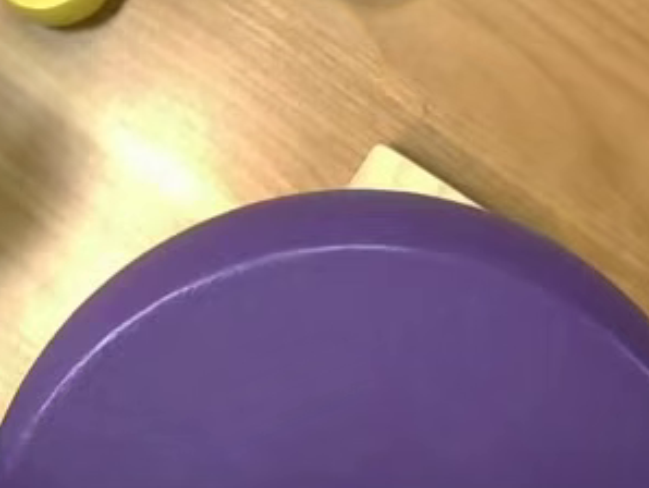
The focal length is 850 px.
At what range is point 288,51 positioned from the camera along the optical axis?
12.37 inches

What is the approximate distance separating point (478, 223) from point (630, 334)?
0.017m

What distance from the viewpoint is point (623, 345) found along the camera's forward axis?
0.077 meters

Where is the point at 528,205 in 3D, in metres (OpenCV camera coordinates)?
(0.074, -0.014, 0.306)

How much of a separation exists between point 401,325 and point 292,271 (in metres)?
0.011

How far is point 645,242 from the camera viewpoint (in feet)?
0.989

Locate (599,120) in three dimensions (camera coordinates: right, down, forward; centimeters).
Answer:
(10.0, -4.5, 30.1)

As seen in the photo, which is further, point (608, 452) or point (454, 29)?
point (454, 29)

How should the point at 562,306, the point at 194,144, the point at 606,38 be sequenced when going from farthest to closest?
the point at 194,144 → the point at 606,38 → the point at 562,306

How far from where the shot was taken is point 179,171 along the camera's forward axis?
32.1cm

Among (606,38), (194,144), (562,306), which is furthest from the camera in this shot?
(194,144)

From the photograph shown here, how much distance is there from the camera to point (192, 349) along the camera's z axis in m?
0.077

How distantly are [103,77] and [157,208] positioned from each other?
5.5 cm

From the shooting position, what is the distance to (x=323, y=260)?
0.075 m

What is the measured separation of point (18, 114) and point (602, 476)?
0.974 feet

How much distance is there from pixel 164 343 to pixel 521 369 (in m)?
0.032

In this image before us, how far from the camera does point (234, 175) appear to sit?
12.55 inches

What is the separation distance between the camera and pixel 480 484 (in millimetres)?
79

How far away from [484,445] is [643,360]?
16 mm

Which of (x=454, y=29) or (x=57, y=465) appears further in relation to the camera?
(x=454, y=29)

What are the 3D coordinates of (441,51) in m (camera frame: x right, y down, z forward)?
(0.043, -0.072, 0.307)

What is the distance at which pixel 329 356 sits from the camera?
0.250ft

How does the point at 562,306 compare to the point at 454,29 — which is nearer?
the point at 562,306
